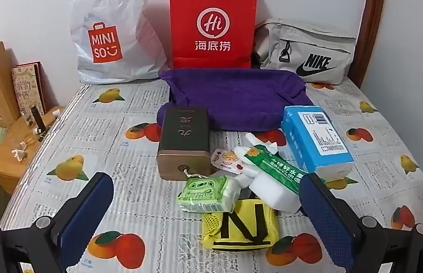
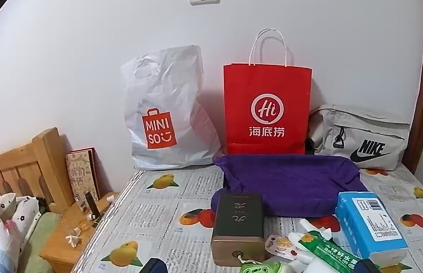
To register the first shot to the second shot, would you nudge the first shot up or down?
down
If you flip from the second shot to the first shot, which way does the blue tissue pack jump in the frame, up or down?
up
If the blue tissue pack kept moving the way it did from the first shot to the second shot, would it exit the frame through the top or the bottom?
the bottom
